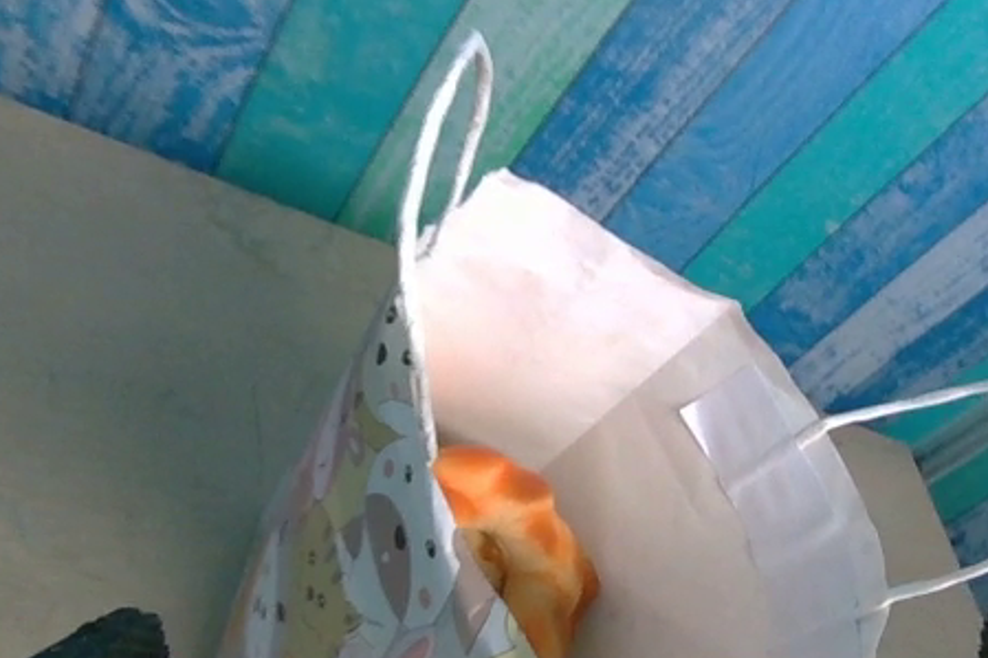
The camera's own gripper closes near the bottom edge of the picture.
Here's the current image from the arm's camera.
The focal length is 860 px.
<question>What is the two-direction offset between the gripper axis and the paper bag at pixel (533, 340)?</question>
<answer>1.6 centimeters to the left / 9.0 centimeters down</answer>
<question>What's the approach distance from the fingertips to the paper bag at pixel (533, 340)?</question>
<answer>26.2 centimeters</answer>
